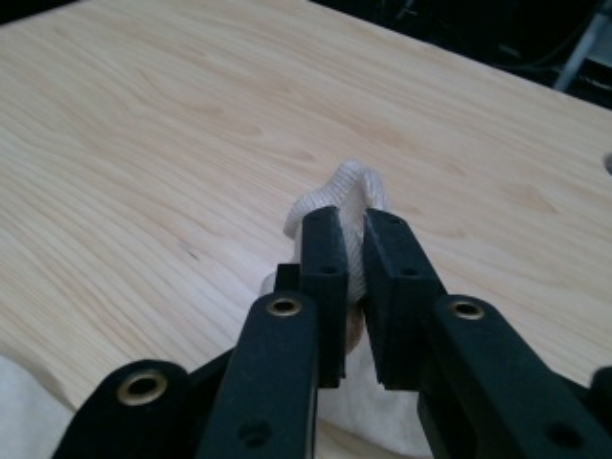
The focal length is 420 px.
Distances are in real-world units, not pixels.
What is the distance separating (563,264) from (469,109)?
169mm

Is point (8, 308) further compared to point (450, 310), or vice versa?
point (8, 308)

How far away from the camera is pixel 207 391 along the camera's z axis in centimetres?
6.5

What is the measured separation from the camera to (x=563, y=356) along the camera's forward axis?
21.3cm

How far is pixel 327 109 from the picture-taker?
34.7 centimetres

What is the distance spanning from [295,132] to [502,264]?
177mm

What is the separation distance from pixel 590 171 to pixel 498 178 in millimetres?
82

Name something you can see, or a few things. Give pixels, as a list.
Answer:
- cream sock [347,186]

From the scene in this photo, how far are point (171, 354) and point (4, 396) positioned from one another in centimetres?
7.1

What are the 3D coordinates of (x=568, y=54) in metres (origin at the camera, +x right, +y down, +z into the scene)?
(0.844, -0.562, 1.301)

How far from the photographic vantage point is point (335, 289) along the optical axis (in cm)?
7.7

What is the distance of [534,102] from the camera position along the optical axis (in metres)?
0.379

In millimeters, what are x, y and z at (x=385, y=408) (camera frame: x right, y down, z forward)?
(32, 72, 166)

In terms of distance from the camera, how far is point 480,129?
344 millimetres

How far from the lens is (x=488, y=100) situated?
37.5cm

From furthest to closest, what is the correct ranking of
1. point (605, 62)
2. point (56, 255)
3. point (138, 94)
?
point (605, 62) > point (138, 94) > point (56, 255)

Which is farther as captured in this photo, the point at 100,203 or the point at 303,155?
the point at 303,155

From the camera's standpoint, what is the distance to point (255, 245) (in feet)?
0.818
